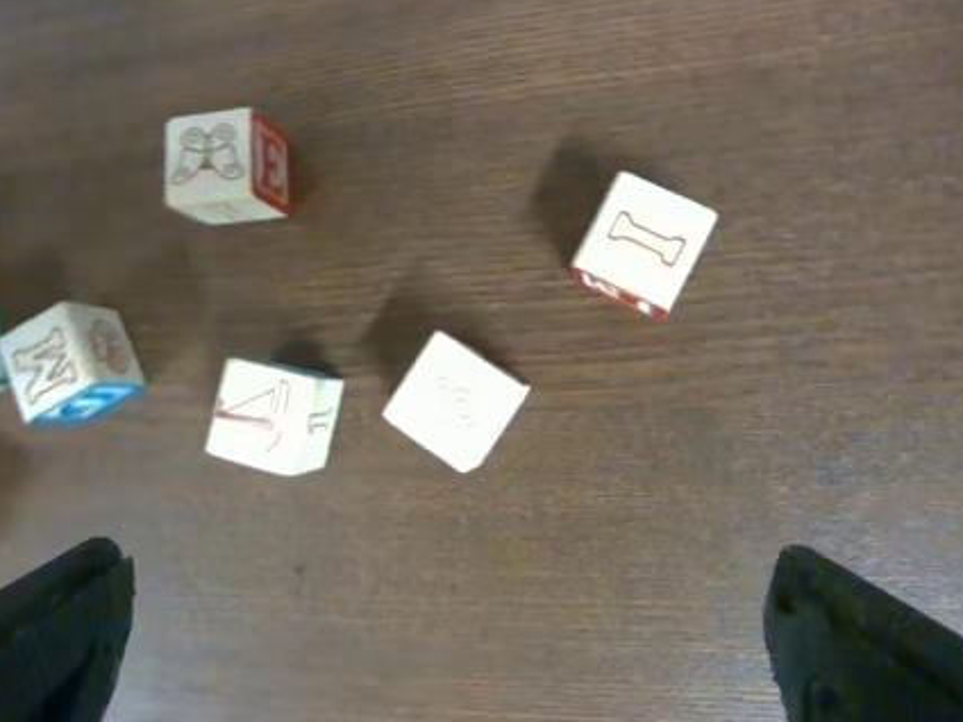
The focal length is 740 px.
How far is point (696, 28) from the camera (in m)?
0.242
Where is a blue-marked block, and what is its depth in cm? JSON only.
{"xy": [101, 396], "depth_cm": 25.5}
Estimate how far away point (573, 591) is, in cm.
23.0
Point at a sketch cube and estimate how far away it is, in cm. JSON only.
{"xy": [228, 150], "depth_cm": 23.7}
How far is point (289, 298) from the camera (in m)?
0.261
